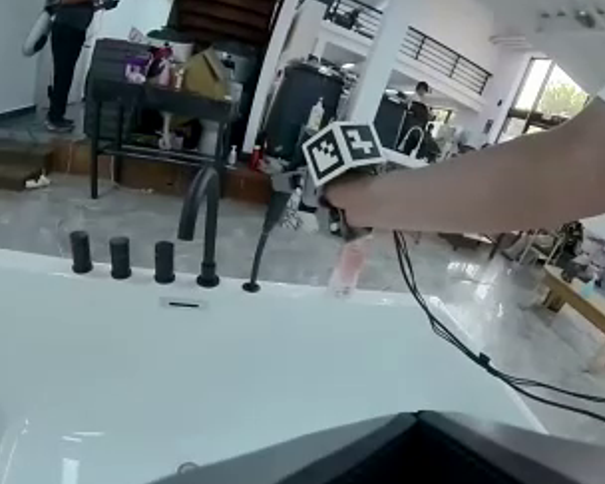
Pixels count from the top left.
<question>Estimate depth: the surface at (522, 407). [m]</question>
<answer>0.514 m</answer>
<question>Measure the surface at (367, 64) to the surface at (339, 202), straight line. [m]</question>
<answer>2.690 m</answer>
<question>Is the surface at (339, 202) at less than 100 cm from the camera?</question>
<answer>yes</answer>
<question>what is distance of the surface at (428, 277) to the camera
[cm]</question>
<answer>241.2 cm</answer>
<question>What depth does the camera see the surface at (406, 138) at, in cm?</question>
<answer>318.3 cm</answer>
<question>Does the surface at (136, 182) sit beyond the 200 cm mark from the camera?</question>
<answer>yes</answer>
